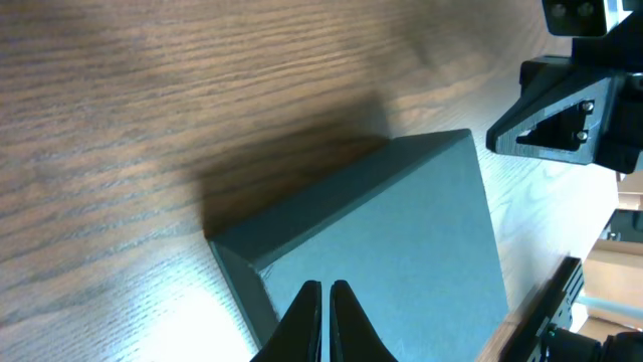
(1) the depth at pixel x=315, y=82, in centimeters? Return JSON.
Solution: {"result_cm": 27.2}
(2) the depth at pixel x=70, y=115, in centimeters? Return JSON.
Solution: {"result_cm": 17.7}
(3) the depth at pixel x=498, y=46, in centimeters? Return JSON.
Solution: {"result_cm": 45.0}
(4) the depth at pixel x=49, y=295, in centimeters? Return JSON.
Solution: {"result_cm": 17.3}
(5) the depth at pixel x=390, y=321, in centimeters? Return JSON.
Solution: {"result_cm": 20.9}
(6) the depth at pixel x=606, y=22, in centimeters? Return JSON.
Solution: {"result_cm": 20.2}
